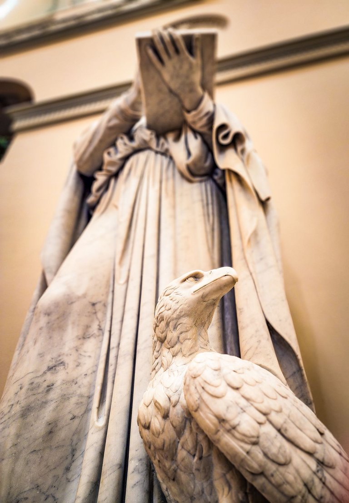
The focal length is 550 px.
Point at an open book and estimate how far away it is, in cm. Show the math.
Position in the image: (159, 91)
Edges: (148, 127), (199, 29)
Size in pixels = √((199 − 148)² + (127 − 29)²) = 110 px
Physical size ≈ 38.0 cm
Distance from the camera = focal length × physical size ÷ size in pixels = 550 × 38.0 ÷ 110 = 190.0 cm
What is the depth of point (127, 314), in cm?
151.6
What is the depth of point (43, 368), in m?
1.445
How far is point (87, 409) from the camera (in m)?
1.426
